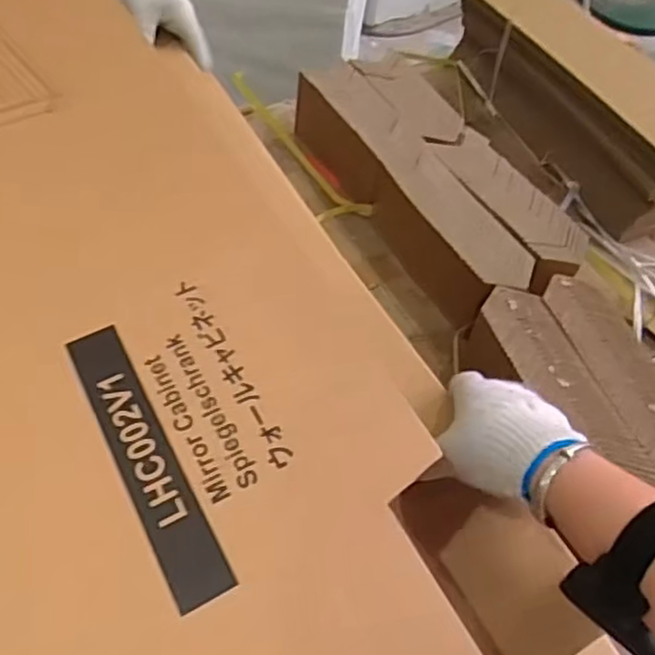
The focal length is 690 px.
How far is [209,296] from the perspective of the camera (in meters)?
0.489

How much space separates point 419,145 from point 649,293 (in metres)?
0.370

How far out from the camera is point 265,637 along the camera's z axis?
365 mm

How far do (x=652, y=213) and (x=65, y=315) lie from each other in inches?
30.45

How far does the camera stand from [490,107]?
113.4 cm

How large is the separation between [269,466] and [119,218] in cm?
23.9

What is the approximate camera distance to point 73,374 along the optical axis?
45.3 centimetres

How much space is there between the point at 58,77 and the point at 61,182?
0.418 ft

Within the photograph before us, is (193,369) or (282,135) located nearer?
(193,369)

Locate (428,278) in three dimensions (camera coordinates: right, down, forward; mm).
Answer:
(130, -63, 890)

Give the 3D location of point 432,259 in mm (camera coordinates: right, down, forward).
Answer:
(132, -85, 861)

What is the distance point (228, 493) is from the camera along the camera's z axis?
16.08 inches

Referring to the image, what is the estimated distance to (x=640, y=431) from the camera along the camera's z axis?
67.7cm

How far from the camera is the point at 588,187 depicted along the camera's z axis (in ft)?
3.304

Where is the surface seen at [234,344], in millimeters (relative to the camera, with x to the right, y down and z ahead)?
(-63, 11, 467)

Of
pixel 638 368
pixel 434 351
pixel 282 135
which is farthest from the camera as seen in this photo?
pixel 282 135

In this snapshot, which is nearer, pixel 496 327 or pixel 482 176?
pixel 496 327

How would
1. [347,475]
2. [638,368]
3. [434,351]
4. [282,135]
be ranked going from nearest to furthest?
[347,475] < [638,368] < [434,351] < [282,135]

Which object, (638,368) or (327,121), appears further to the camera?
(327,121)

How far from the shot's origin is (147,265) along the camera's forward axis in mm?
503

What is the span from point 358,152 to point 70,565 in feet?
2.252

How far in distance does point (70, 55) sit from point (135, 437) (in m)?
0.394

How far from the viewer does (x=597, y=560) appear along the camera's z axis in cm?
40.3
